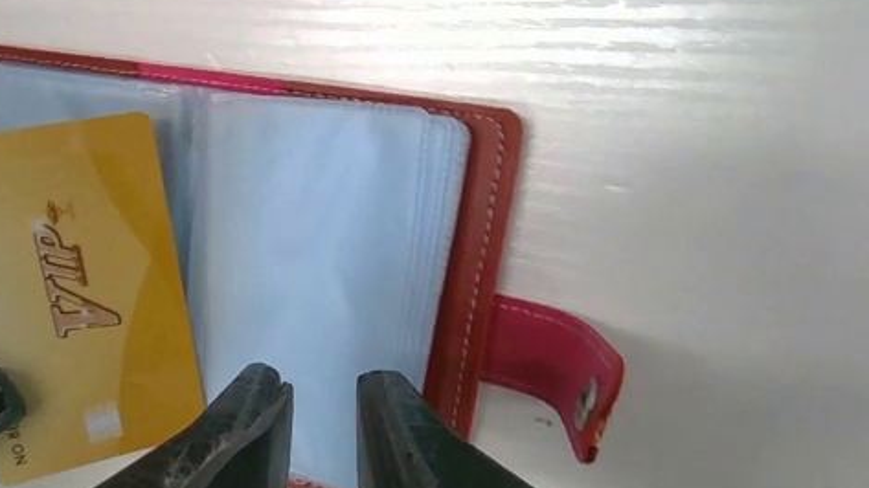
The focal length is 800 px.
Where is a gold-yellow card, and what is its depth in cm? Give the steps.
Pixel: (45, 195)
Edges: (28, 128), (110, 456)
Span in pixels = √((110 - 28)² + (456 - 128)²) = 338 px
Physical span ≈ 8.4 cm
Depth = focal length × physical span / span in pixels = 800 × 8.4 / 338 = 19.9 cm
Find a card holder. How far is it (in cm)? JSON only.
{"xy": [342, 186], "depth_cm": 18.7}
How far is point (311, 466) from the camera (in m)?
0.204
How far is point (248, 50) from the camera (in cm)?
19.6
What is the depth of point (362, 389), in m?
0.158
